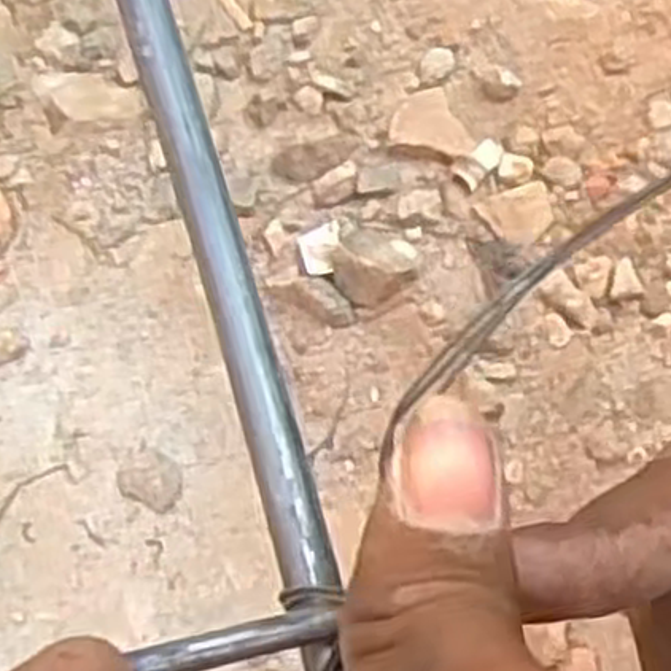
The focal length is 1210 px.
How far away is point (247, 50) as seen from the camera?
538 mm

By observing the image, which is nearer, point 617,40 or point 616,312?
point 616,312

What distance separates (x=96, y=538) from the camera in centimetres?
44.0

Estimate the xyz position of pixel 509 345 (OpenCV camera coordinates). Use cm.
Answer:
(6.8, 0.4, 46.8)

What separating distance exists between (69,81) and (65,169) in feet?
0.14

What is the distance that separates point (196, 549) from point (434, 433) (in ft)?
0.99

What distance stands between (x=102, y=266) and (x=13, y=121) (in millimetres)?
82

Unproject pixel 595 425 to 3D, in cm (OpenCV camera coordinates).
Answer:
(10.0, 3.4, 45.6)

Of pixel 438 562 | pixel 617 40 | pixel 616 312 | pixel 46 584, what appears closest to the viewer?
pixel 438 562

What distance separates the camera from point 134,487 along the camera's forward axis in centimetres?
44.7

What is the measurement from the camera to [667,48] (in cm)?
52.7

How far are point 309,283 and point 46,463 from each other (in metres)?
0.12

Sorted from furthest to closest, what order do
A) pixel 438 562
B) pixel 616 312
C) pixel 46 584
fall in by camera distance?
pixel 616 312 > pixel 46 584 > pixel 438 562

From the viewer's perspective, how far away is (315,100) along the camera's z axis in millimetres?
525

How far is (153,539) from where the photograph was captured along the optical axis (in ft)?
1.44

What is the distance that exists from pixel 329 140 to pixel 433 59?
0.06 metres

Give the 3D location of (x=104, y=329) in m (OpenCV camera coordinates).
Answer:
(-0.090, -0.002, 0.477)

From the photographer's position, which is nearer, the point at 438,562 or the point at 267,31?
the point at 438,562

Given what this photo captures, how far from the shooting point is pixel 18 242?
496 millimetres

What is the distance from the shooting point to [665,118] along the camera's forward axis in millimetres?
512

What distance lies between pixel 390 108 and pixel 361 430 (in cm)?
14.8

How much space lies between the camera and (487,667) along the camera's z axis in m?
0.12
